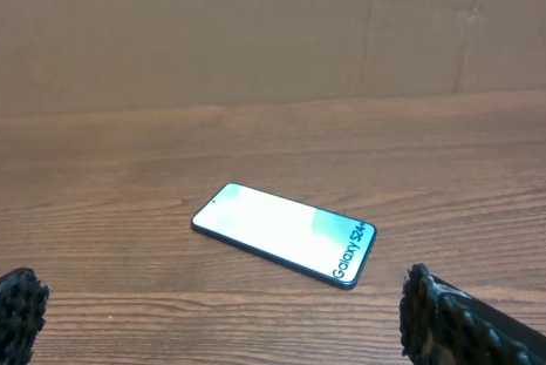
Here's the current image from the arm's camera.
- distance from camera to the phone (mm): 334
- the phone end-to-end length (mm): 156
